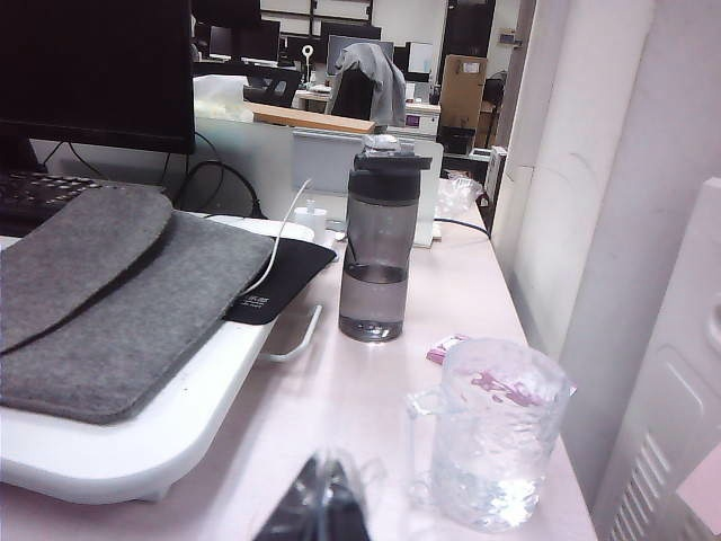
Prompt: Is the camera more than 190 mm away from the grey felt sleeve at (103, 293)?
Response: yes

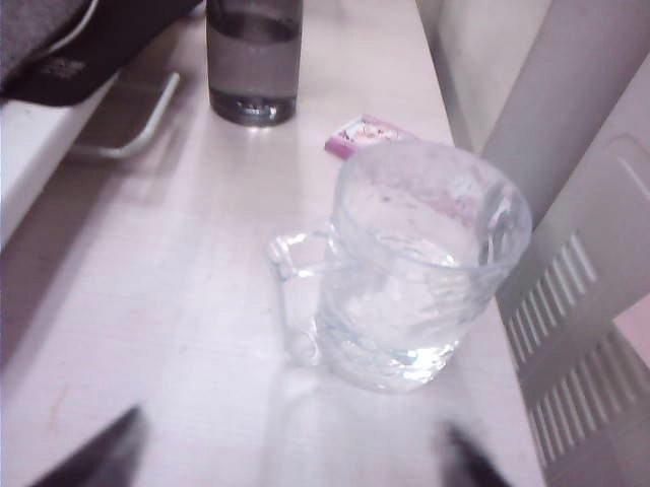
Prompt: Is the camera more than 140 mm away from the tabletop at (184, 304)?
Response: yes

